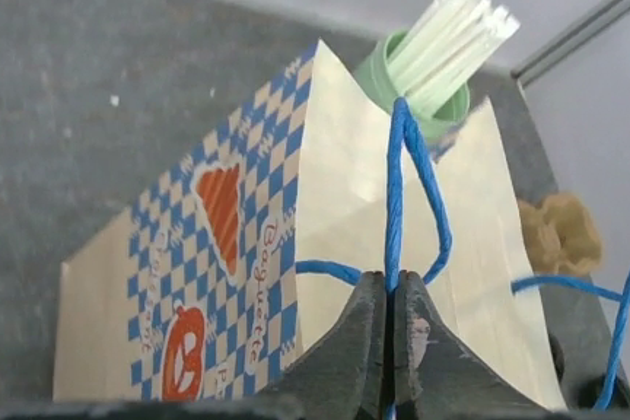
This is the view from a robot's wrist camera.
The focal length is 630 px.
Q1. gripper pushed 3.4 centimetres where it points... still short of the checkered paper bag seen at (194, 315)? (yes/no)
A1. yes

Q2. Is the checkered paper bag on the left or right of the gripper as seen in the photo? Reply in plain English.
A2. Pretty sure it's left.

